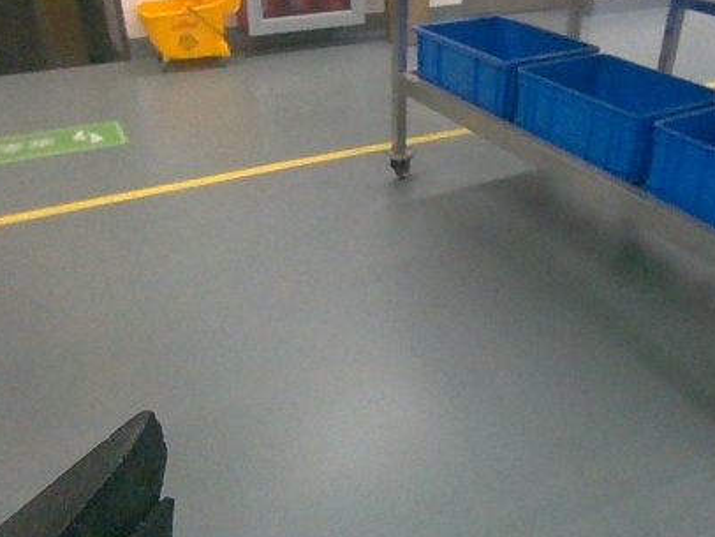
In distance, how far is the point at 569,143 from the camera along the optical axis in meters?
1.74

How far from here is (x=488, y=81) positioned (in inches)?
77.25

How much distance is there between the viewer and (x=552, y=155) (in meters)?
1.76

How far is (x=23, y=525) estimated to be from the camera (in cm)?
7.9

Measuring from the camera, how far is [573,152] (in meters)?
1.74

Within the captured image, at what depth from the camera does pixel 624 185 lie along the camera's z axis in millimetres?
1586

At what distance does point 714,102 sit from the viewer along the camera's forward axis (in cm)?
162.3
